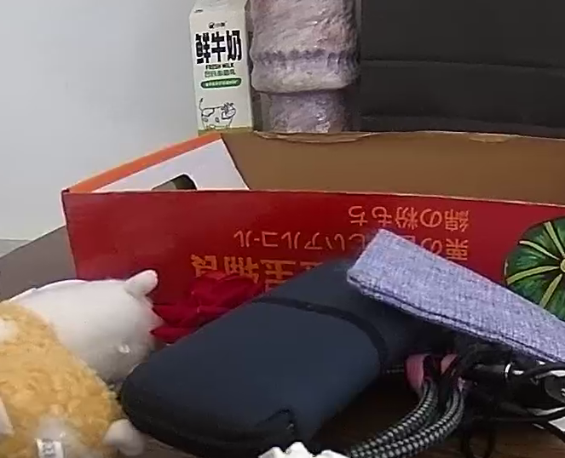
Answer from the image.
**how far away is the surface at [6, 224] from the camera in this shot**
118.8 centimeters

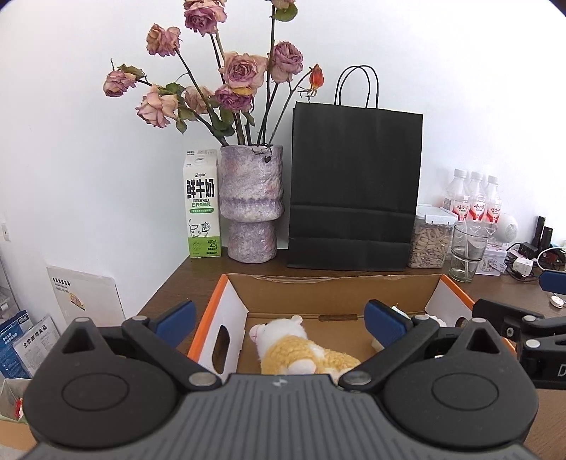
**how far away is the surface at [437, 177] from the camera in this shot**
57.0 centimeters

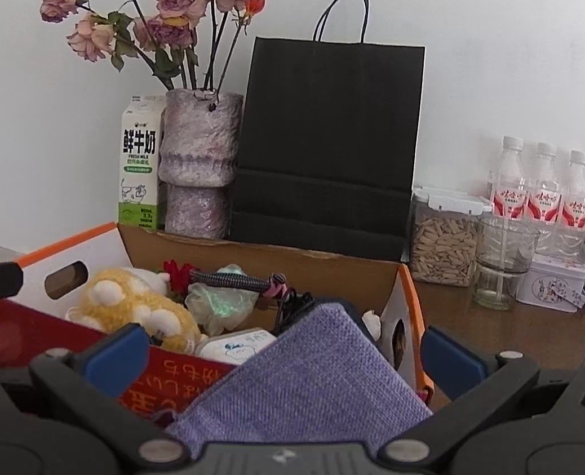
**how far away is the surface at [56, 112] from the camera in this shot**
81.3 centimeters

